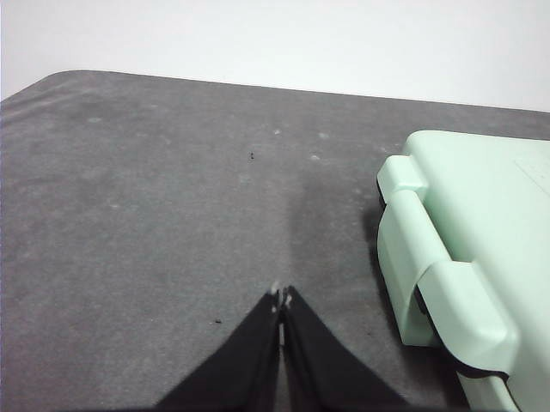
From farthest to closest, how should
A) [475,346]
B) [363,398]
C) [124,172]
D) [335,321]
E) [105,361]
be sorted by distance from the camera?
[124,172] > [335,321] > [105,361] > [475,346] > [363,398]

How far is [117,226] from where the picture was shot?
0.330m

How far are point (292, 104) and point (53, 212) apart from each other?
0.397 metres

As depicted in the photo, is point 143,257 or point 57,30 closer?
point 143,257

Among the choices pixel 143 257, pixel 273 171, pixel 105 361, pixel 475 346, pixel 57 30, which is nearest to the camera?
pixel 475 346

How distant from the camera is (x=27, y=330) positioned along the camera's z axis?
0.783 feet

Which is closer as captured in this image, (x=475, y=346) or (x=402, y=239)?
(x=475, y=346)

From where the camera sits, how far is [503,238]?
0.210 meters

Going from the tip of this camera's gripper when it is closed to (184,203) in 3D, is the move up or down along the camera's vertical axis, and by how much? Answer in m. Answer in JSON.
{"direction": "up", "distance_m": 0.032}

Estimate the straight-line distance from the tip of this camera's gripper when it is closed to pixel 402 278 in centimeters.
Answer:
14.0

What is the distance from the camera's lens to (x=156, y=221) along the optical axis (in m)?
0.340

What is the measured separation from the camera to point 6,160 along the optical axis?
0.403m

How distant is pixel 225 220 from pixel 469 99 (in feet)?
1.850

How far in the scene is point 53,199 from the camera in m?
0.353

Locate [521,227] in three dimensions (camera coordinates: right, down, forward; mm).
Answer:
(134, 12, 219)

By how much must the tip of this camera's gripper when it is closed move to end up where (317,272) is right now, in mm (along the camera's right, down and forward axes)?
(27, 22, 181)

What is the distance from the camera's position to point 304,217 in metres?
0.364

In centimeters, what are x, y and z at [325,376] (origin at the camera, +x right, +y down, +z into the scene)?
(0.8, 3.2, 7.4)

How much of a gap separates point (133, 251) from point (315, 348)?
25.5cm

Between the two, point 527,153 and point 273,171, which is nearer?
point 527,153

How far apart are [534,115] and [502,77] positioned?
0.281ft

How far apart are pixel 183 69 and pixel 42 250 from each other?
18.29 inches

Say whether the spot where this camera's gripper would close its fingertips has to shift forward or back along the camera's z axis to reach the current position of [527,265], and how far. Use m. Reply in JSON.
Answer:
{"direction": "forward", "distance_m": 0.068}

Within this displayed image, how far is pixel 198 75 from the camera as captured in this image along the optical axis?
26.82 inches

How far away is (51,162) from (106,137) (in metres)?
0.076

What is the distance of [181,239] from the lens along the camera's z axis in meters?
0.323

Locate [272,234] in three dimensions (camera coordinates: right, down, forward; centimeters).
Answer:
(-0.8, 2.5, 33.8)
